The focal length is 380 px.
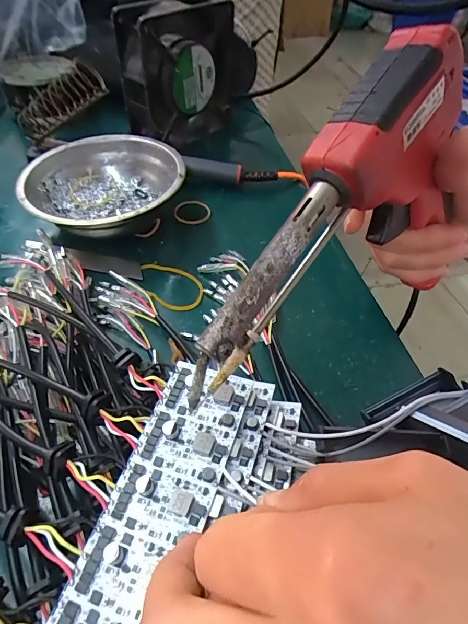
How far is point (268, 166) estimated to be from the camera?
0.514m

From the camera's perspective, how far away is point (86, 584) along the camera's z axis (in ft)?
0.448

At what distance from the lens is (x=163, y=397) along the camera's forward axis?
0.601ft

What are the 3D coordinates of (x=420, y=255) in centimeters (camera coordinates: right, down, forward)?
(11.3, -3.4, 23.0)

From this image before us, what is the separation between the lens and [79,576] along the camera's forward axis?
0.138m

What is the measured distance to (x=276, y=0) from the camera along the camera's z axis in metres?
0.877

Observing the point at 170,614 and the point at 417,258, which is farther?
the point at 417,258

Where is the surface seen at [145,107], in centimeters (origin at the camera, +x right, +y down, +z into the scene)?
(-8.6, -19.9, 37.0)

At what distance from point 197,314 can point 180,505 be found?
0.141 m

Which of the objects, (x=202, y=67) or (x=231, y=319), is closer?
(x=231, y=319)

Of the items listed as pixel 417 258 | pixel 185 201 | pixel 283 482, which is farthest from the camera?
pixel 185 201

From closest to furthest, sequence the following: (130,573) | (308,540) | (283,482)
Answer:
(308,540)
(130,573)
(283,482)

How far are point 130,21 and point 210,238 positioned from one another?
20.8cm

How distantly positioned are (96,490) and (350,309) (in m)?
0.199

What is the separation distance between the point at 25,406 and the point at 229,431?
105mm

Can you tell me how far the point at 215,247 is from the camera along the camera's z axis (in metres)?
0.316

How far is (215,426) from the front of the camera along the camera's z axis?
172 millimetres

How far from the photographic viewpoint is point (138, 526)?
0.149 meters

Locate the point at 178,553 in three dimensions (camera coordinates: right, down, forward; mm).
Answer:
(-18, 80, 127)

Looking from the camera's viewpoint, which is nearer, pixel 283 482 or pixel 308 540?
pixel 308 540

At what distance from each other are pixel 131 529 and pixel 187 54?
39.1 cm

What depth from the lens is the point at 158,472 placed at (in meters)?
0.161

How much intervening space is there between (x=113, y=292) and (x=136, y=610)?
187 millimetres
